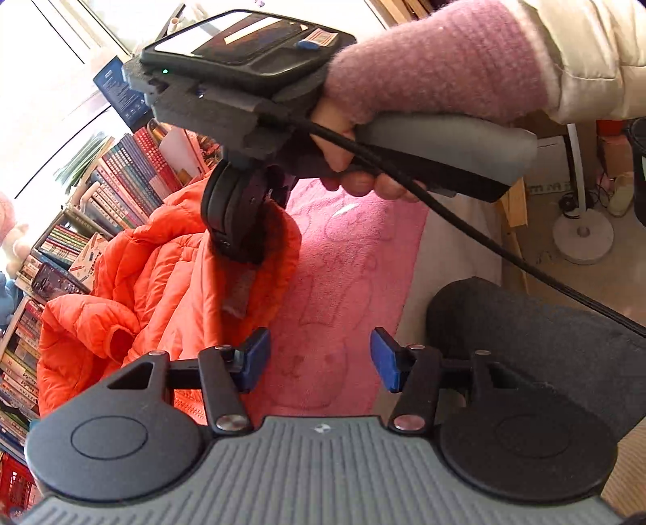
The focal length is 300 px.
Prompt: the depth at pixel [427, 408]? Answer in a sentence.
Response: The distance from the camera to pixel [427, 408] is 65 mm.

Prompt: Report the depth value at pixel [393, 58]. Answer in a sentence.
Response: From the viewpoint of this photo, pixel [393, 58] is 96 mm away.

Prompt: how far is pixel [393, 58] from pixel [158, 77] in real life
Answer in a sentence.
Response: The 3D distance between pixel [158, 77] and pixel [393, 58] comes to 97 mm.

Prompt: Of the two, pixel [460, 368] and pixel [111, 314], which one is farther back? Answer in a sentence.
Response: Ranking pixel [460, 368] and pixel [111, 314] by depth, the farther comes out as pixel [111, 314].

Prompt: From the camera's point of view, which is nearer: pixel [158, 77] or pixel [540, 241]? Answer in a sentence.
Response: In the comparison between pixel [158, 77] and pixel [540, 241], the closer to the camera is pixel [158, 77].

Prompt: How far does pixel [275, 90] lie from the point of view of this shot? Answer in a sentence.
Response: From the viewpoint of this photo, pixel [275, 90] is 101 mm away.

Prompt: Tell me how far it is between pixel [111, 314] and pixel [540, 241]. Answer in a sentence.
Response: The straight-line distance between pixel [111, 314] and pixel [540, 241] is 1042 mm.

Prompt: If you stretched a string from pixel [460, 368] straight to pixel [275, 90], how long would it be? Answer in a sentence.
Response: As the crow flies, pixel [460, 368] to pixel [275, 90] is 120 mm.

